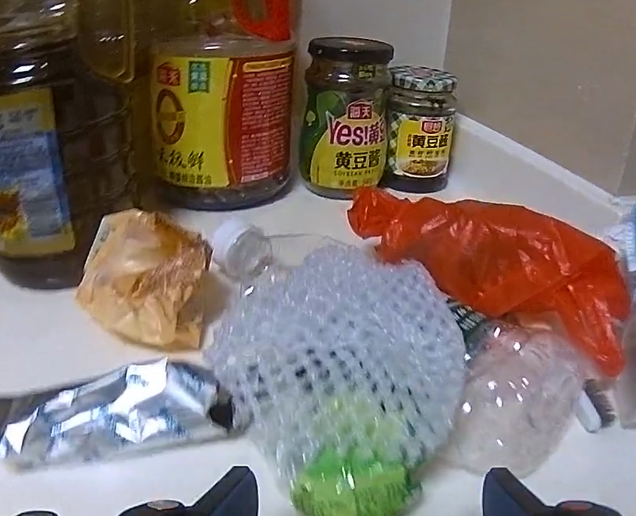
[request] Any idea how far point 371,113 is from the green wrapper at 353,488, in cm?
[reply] 31.5 centimetres
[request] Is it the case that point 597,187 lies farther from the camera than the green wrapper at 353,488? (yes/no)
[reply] Yes
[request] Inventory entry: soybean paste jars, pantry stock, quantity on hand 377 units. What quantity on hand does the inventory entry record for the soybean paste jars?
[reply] The inventory entry records a quantity of 377 units.
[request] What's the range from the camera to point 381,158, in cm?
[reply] 45.9 centimetres
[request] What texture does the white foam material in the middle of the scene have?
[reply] It has an open, net-like mesh texture.
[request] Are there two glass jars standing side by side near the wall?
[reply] Yes, two glass jars stand side by side near the wall.
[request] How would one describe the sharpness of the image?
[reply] Somewhat soft and slightly blurred.
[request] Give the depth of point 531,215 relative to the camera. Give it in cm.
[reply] 29.0 centimetres
